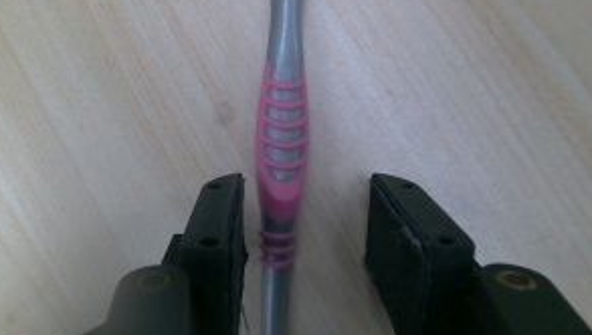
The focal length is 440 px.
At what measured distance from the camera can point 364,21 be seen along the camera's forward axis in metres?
0.12

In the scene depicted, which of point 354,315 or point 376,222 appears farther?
point 354,315

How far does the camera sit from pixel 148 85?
12.0 cm

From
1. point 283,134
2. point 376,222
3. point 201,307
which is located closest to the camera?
point 201,307

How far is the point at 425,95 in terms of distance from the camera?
0.385 ft

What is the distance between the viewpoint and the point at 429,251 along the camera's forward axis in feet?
0.23

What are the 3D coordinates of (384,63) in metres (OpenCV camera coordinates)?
(0.023, -0.027, 0.118)

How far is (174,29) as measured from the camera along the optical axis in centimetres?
12.1

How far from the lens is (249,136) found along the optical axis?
119 millimetres

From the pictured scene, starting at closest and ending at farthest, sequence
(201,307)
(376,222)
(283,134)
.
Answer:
(201,307), (376,222), (283,134)

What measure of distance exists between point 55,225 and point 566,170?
0.14 m

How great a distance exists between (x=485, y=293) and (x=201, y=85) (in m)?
0.09

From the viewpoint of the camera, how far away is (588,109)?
11.5 centimetres

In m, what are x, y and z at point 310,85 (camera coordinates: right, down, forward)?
(0.004, -0.022, 0.119)

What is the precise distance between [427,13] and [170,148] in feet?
0.25

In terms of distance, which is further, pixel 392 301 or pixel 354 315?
pixel 354 315

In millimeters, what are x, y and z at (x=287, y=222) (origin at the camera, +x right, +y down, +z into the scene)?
(-2, 14, 113)

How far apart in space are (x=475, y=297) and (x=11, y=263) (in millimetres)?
118

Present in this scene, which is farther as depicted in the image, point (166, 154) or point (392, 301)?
point (166, 154)

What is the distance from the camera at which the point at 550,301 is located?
0.06m

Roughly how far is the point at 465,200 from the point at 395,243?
42mm

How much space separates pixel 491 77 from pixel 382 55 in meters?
0.03

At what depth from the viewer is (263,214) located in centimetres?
11.4
